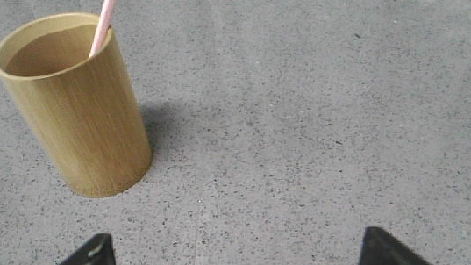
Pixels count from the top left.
Prompt: Let me know the length of the bamboo cup @ (77,105).
(A) 5.7 in (B) 3.8 in
Response: A

Prompt: Would the bamboo cup @ (77,105) make it through a 6 in-wide passage?
(A) Yes (B) No
Response: A

Prompt: So how far away from us is the bamboo cup @ (77,105) in this picture?
(A) 20.6 in (B) 11.4 in (C) 37.1 in (D) 66.8 in
Response: B

